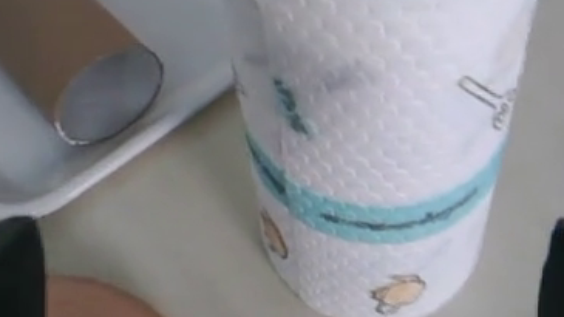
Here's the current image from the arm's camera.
### Which side of the photo is the cardboard tube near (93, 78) on, left or right?
left

### If this image were displayed normally, would the cardboard tube show up on the right or left half?
left

